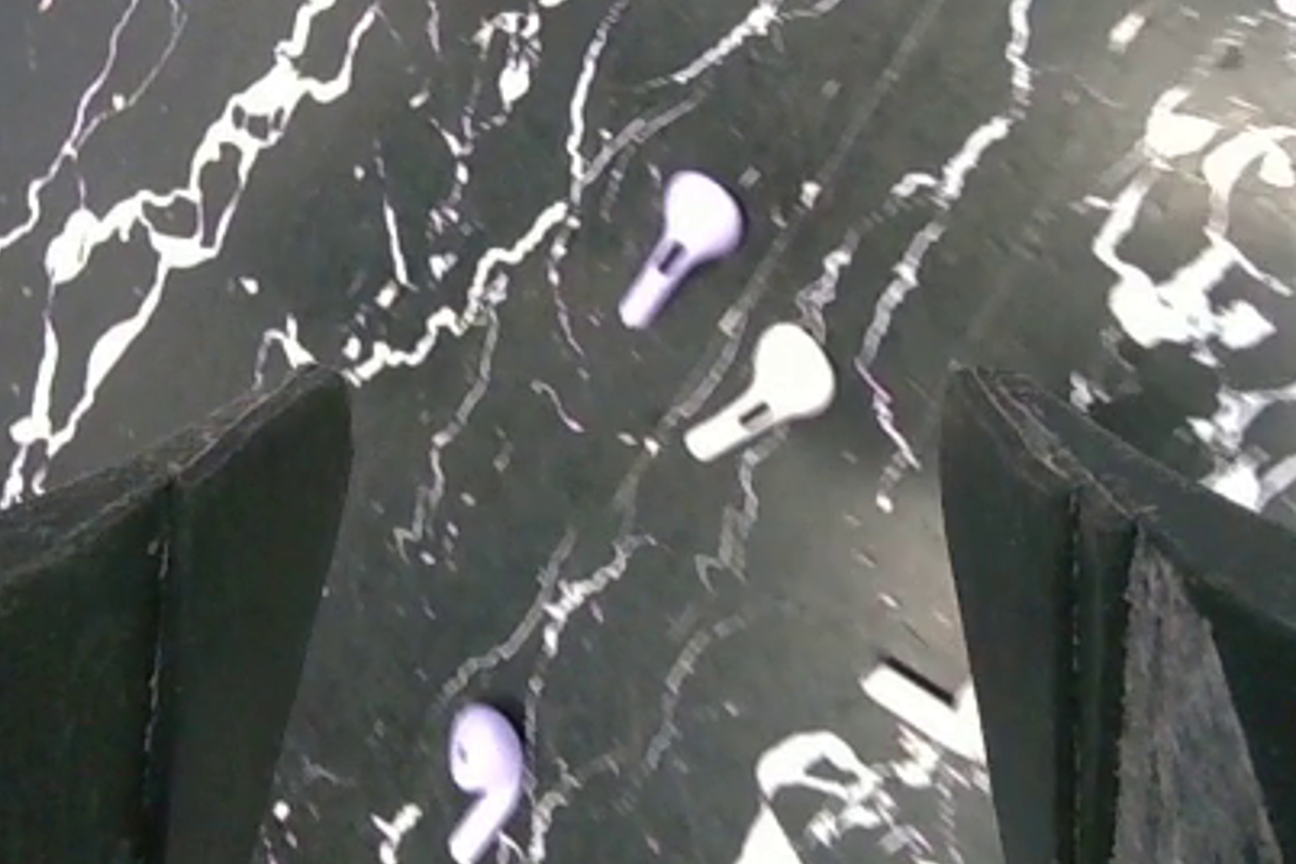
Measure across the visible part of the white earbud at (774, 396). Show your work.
Real span ~ 2.7 cm
Edges: (734, 450), (815, 342)
Span in the image = sqrt((815 - 734)**2 + (450 - 342)**2) = 135 px
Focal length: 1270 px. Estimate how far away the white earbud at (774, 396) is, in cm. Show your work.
Distance from the camera = focal length * real span / span in the image = 1270 * 2.7 / 135 = 25.4 cm
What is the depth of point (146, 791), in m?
0.095
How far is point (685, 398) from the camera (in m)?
0.248
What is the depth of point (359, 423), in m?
0.278
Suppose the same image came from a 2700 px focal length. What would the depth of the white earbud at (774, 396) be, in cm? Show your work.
Distance from the camera = focal length * real span / span in the image = 2700 * 2.7 / 135 = 54.0 cm
